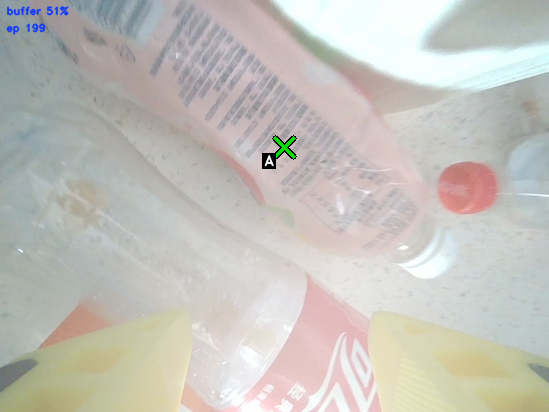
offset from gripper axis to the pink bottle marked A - 0 cm to the right, 4 cm up
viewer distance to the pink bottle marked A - 12 cm
